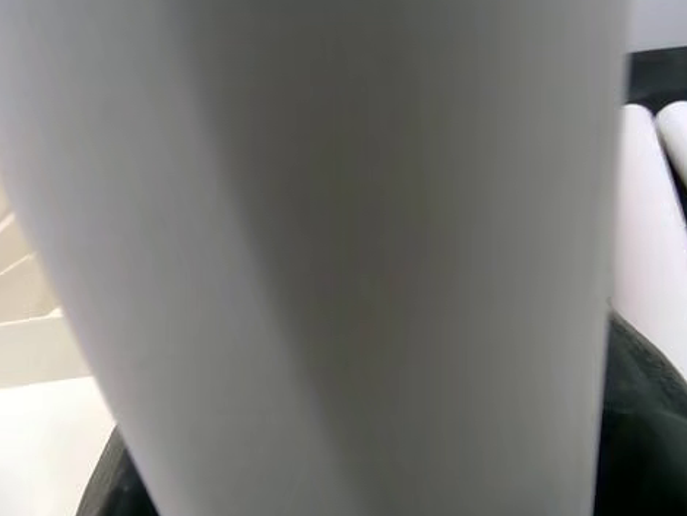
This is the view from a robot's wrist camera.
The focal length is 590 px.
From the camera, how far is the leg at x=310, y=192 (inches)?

about 2.0 in

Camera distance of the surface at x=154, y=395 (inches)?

about 2.4 in

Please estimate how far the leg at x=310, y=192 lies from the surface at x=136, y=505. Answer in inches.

about 1.7 in

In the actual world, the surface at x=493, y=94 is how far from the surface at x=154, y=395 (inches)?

about 1.7 in

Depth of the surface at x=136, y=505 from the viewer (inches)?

about 2.7 in

